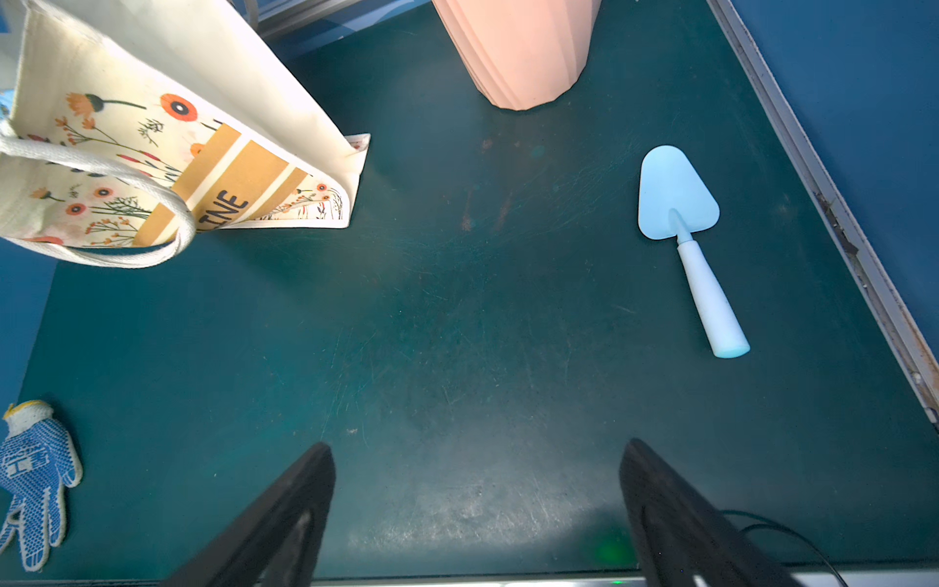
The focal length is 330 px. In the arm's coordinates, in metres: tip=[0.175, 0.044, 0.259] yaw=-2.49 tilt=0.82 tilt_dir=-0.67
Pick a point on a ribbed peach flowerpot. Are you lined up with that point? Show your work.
Ribbed peach flowerpot: at (523, 41)
Going straight down, the gripper lands at: (538, 418)
Gap right in the picture ≈ 0.014 m, ignoring height (the point only appears left of the landing spot because of the viewpoint)
Gap up in the picture ≈ 0.331 m
Picture right, in the arm's axes = (cos(yaw), sin(yaw)) = (cos(-2.49), sin(-2.49)) = (-0.795, -0.606)
Picture up, in the arm's axes = (-sin(yaw), cos(yaw)) = (0.606, -0.795)
Move = gap right · picture right + gap up · picture up = 0.014 · (-0.795, -0.606) + 0.331 · (0.606, -0.795) = (0.189, -0.272) m
Target = tip + move = (0.175, 0.044) + (0.189, -0.272) = (0.364, -0.228) m
Length of the move = √(0.189² + (-0.272)²) = 0.331 m
Lined up (within 0.02 m)? 0.331 ≥ 0.02, so no
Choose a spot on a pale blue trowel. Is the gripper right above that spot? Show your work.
Pale blue trowel: at (680, 211)
Going straight down, the gripper lands at: (538, 418)
Gap right in the picture ≈ 0.155 m
Gap up in the picture ≈ 0.186 m
Picture right, in the arm's axes = (cos(yaw), sin(yaw)) = (cos(-2.49), sin(-2.49)) = (-0.795, -0.606)
Picture up, in the arm's axes = (-sin(yaw), cos(yaw)) = (0.606, -0.795)
Move = gap right · picture right + gap up · picture up = 0.155 · (-0.795, -0.606) + 0.186 · (0.606, -0.795) = (-0.011, -0.242) m
Target = tip + move = (0.175, 0.044) + (-0.011, -0.242) = (0.164, -0.198) m
Length of the move = √((-0.011)² + (-0.242)²) = 0.242 m
Lined up (within 0.02 m)? 0.242 ≥ 0.02, so no
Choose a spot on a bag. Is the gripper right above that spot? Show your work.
Bag: at (167, 137)
Going straight down, the gripper lands at: (538, 418)
Gap right in the picture ≈ -0.317 m
Gap up in the picture ≈ 0.231 m
Picture right, in the arm's axes = (cos(yaw), sin(yaw)) = (cos(-2.49), sin(-2.49)) = (-0.795, -0.606)
Picture up, in the arm's axes = (-sin(yaw), cos(yaw)) = (0.606, -0.795)
Move = gap right · picture right + gap up · picture up = -0.317 · (-0.795, -0.606) + 0.231 · (0.606, -0.795) = (0.392, 0.008) m
Target = tip + move = (0.175, 0.044) + (0.392, 0.008) = (0.567, 0.052) m
Length of the move = √(0.392² + 0.008²) = 0.392 m
Lined up (within 0.02 m)? 0.392 ≥ 0.02, so no
